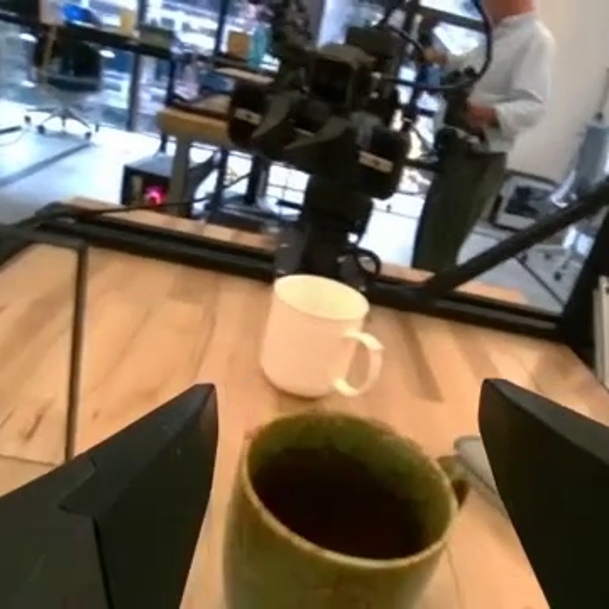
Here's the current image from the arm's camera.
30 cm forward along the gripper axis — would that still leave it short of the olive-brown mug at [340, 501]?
No

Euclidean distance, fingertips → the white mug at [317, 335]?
35.3 cm

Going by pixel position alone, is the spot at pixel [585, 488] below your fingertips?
Yes

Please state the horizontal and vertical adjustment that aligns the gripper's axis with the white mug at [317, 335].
Right: 0.6 cm, down: 12.2 cm

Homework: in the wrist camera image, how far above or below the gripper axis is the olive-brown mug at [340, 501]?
Down: 14.6 cm

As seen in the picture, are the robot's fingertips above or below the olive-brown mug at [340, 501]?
Above

